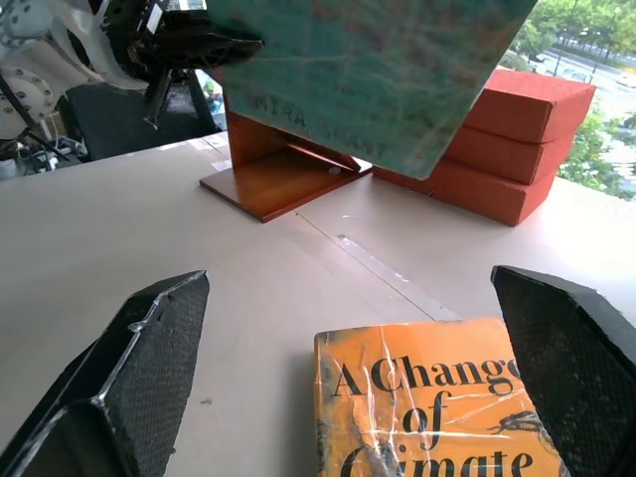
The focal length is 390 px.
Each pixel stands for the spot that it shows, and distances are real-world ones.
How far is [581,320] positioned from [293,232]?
428 millimetres

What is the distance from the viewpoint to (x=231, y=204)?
0.552 metres

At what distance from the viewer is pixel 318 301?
389 mm

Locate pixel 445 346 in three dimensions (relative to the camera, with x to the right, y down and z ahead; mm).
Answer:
(100, 82, 290)

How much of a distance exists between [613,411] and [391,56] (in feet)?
0.775

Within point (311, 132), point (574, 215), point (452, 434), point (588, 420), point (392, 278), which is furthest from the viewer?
point (574, 215)

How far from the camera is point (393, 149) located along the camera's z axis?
300 mm

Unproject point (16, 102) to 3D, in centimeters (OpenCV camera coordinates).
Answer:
(-24.0, -10.9, 31.5)

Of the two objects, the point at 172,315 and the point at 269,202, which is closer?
the point at 172,315

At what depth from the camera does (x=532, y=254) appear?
44.4 cm

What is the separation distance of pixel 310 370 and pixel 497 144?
339 millimetres

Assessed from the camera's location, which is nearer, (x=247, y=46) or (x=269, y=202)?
(x=247, y=46)

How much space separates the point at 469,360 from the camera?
0.923 ft

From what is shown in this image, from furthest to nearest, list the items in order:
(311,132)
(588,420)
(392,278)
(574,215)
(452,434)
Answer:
1. (574,215)
2. (392,278)
3. (311,132)
4. (452,434)
5. (588,420)

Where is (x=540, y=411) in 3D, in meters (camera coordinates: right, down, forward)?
(0.047, 0.036, 0.079)

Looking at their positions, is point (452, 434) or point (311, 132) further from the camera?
point (311, 132)

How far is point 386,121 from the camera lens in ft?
0.932

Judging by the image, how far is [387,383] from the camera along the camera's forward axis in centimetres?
26.8

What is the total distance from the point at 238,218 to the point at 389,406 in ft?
1.099

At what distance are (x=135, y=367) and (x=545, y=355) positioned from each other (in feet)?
0.256

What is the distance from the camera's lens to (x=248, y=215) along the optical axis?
525 millimetres

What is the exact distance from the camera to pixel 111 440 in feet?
0.194

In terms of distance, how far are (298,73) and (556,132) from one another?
0.318 m
